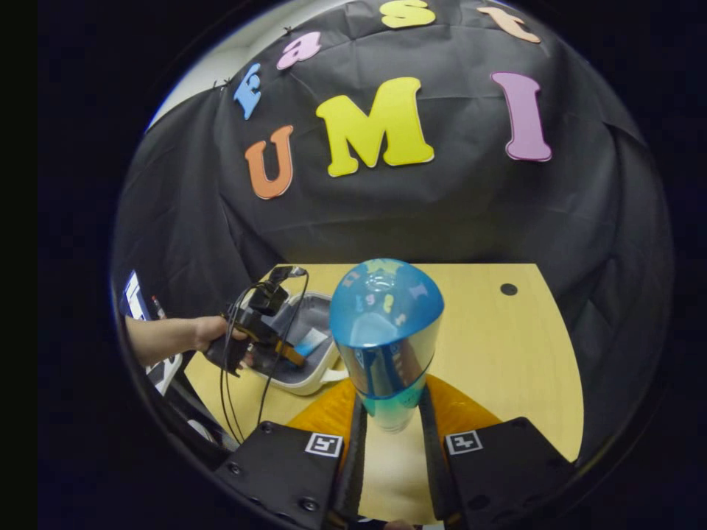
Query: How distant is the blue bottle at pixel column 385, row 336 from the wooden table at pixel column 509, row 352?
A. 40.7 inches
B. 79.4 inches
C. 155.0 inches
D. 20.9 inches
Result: D
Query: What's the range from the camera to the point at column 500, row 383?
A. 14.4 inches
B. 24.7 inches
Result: A
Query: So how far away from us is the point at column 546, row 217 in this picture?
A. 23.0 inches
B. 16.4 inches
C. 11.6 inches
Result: A
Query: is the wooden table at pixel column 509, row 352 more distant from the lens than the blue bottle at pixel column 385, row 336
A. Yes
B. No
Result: A
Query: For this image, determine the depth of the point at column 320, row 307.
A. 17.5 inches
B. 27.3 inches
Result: B
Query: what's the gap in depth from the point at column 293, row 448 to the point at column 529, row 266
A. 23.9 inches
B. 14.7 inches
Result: A
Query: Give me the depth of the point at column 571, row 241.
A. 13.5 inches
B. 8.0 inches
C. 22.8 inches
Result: C
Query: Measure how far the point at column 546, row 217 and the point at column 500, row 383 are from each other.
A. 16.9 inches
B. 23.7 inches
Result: B
